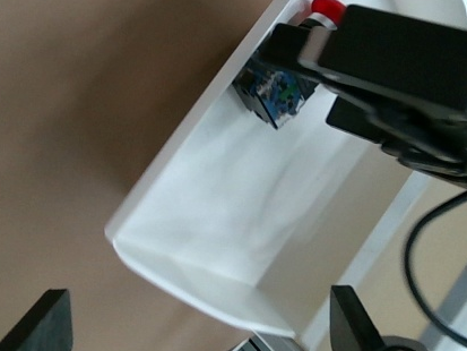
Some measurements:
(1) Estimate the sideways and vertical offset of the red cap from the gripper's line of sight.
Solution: Slide 2.7 inches right and 5.1 inches up.
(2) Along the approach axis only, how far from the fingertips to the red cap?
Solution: Still 4.7 inches.
